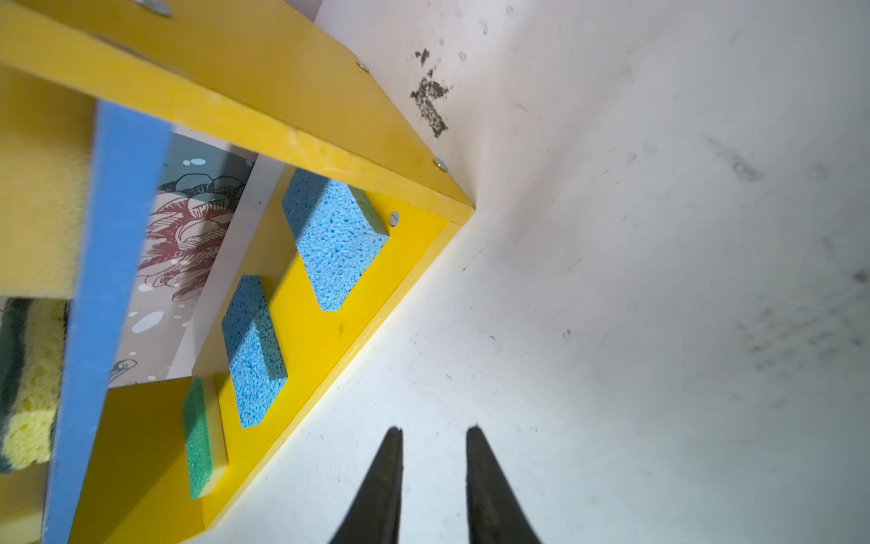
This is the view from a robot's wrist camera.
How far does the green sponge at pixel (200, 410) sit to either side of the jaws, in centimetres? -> 27.7 centimetres to the left to line up with the green sponge at pixel (200, 410).
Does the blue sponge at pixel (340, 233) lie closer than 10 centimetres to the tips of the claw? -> No
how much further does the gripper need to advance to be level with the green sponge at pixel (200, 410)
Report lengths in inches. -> The green sponge at pixel (200, 410) is 7.7 inches ahead.
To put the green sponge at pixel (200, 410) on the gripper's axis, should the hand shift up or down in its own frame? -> For pointing at the green sponge at pixel (200, 410), the required vertical shift in the end effector's frame is down.
